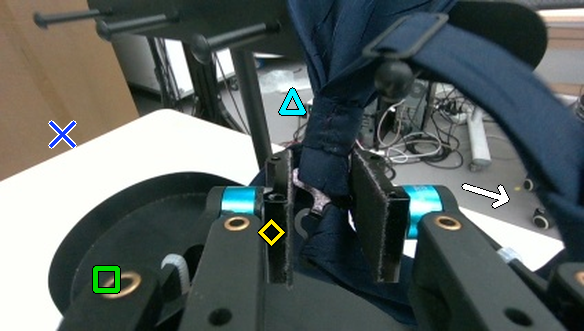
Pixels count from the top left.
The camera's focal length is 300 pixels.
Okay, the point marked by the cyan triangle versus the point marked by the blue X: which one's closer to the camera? point marked by the blue X
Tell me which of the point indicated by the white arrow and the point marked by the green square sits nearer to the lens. point marked by the green square
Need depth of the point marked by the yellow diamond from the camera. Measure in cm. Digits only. 7.9
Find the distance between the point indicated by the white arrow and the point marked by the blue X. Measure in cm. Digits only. 206.2
